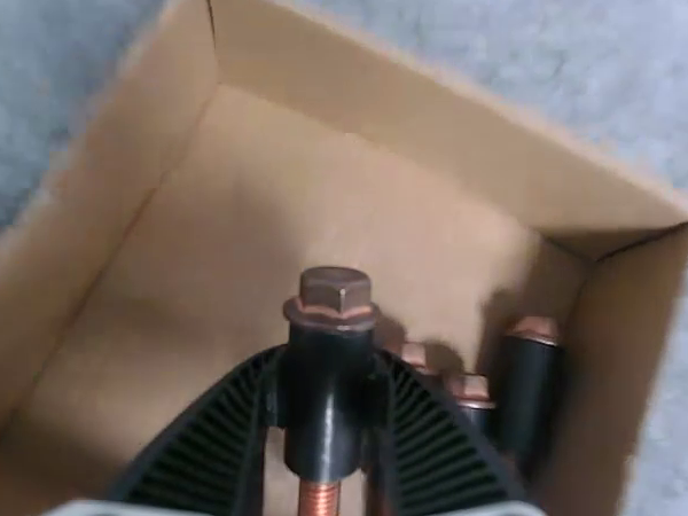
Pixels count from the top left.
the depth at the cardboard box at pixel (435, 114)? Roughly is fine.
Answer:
Close to 15 centimeters.
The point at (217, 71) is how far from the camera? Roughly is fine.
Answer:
I'd say 18 centimeters.
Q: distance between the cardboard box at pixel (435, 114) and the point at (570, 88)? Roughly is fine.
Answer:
I'd say 9 centimeters.
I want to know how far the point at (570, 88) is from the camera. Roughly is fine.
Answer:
It's roughly 21 centimeters from the lens.
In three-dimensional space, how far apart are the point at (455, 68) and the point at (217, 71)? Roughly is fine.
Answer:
Around 9 centimeters, point to point.
